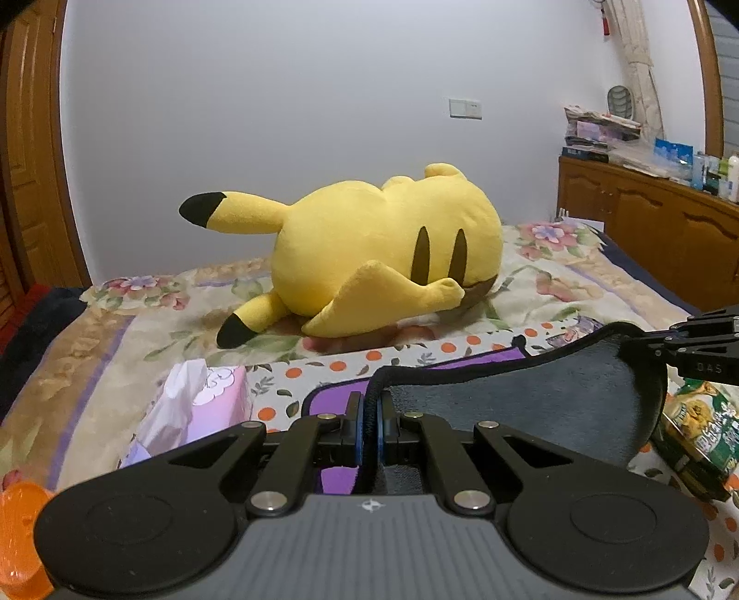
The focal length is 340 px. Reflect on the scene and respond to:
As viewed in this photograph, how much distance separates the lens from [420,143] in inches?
55.98

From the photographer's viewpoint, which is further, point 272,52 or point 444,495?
point 272,52

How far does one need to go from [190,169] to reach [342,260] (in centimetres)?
124.4

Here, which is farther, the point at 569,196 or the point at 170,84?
the point at 569,196

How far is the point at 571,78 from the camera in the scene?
52.08 inches

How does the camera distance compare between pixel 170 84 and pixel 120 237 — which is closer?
pixel 170 84

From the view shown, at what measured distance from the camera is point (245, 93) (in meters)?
1.157

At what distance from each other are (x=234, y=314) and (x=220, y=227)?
0.141 metres

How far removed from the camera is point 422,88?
1.293 meters

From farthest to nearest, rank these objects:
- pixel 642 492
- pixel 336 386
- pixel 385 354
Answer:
pixel 385 354
pixel 336 386
pixel 642 492

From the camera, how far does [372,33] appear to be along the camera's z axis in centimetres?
112.5

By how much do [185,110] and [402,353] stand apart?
4.734ft

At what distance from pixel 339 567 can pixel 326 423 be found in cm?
6.0

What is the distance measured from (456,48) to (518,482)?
5.840ft

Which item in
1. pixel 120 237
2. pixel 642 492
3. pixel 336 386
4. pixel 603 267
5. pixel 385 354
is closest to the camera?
pixel 642 492

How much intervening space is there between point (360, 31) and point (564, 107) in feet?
3.770

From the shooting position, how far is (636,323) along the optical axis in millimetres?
497

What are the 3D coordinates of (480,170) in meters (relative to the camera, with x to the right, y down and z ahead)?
(0.532, -0.739, 1.529)

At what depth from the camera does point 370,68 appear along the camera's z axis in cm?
121.1

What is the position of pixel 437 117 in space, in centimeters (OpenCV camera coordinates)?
(29.6, -93.5, 137.0)

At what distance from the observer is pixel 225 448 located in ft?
0.271

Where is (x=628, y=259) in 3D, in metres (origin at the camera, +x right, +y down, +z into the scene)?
(0.731, -0.172, 0.772)

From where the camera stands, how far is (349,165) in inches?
55.80
